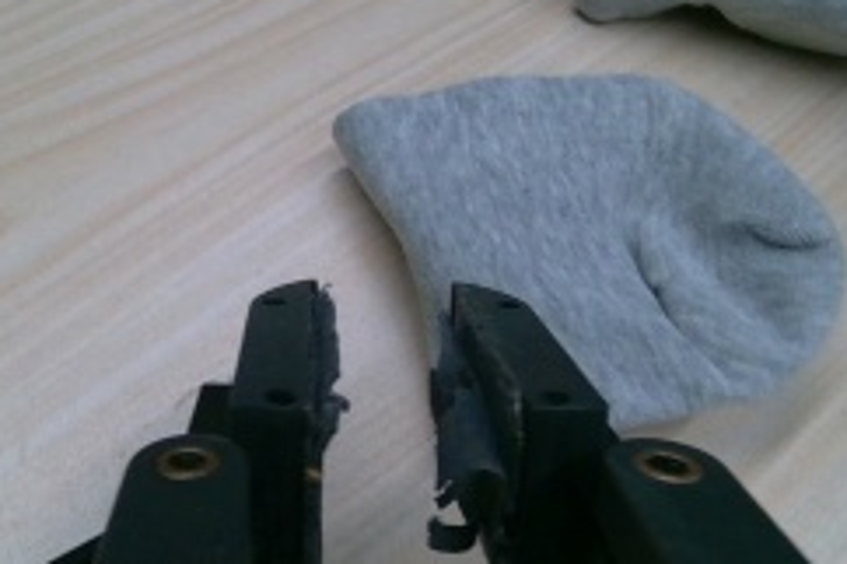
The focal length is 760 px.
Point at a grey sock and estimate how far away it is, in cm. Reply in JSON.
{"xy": [582, 194], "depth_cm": 15.3}
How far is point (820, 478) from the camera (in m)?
0.139
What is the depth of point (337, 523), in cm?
13.1
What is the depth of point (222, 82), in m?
0.189
